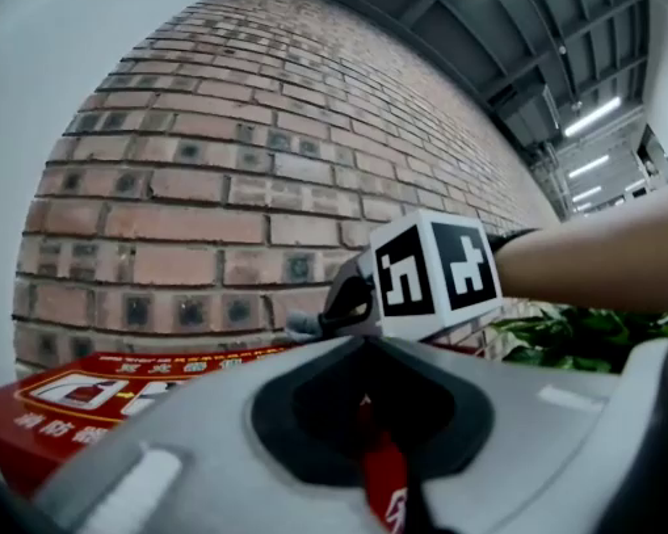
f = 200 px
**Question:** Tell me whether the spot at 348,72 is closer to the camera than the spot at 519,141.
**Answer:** yes

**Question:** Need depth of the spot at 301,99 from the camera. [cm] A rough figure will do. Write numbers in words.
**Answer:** thirty-seven centimetres

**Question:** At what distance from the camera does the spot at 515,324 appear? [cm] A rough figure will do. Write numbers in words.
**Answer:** thirty-five centimetres

